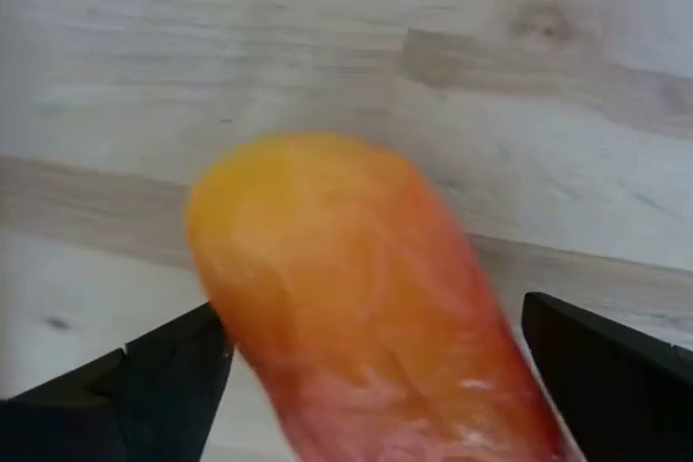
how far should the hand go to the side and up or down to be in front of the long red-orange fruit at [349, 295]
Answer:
left by 0.8 cm, then up by 2.2 cm
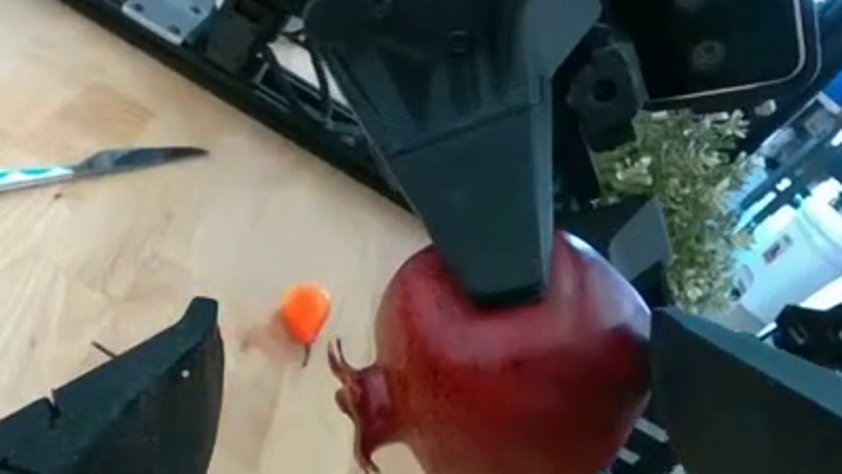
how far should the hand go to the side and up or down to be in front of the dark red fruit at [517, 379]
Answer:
right by 1.2 cm, then down by 0.2 cm
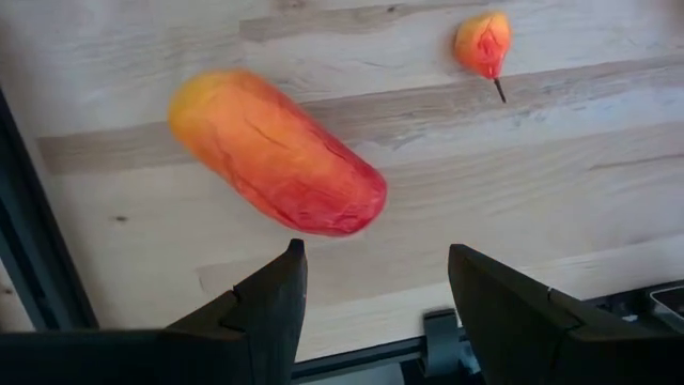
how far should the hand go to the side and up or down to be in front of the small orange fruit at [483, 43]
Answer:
right by 6.3 cm, then up by 6.9 cm
